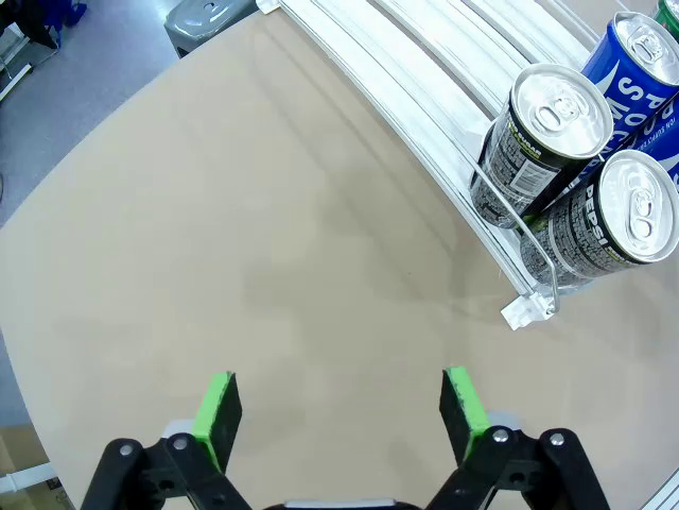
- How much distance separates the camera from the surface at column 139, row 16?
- 1548 mm
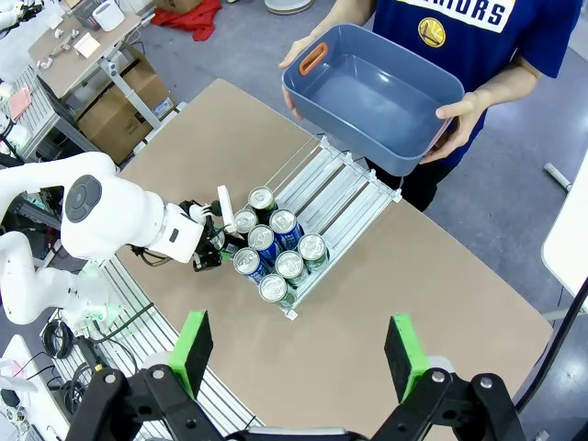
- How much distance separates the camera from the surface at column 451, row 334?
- 643 mm
